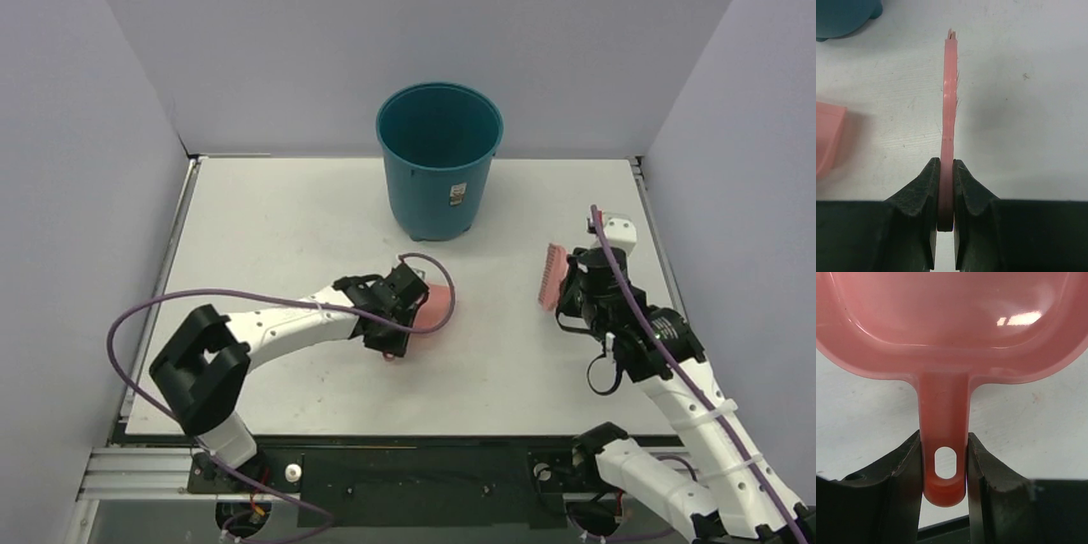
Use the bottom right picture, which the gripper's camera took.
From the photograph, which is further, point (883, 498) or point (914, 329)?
point (914, 329)

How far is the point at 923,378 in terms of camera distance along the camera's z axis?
0.367ft

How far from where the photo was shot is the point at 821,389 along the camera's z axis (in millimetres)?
169

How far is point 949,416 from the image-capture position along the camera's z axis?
0.117 meters

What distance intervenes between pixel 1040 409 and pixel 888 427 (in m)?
0.132

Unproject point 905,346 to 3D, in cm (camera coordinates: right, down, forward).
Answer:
(-2.7, -3.6, 13.0)

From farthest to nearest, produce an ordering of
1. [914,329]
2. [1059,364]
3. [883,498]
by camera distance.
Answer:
[914,329] → [1059,364] → [883,498]

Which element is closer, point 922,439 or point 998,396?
point 922,439

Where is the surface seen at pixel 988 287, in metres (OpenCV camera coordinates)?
(0.019, -0.063, 0.117)

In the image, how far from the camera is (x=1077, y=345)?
105mm

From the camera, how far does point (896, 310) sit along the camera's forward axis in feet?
0.403

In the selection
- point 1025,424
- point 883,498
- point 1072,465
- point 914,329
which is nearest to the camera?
point 883,498

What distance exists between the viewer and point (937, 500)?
0.131m

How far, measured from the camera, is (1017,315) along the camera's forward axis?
0.123 metres

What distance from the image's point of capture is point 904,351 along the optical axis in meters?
0.128

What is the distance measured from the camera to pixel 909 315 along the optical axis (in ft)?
0.406

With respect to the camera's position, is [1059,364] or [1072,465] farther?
[1072,465]

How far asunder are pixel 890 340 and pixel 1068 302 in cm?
10.0

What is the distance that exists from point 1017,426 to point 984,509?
157mm

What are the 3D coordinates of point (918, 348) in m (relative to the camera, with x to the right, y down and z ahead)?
(-0.019, -0.034, 0.129)

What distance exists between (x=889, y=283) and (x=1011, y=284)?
0.064m

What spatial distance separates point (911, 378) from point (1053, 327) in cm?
8.2
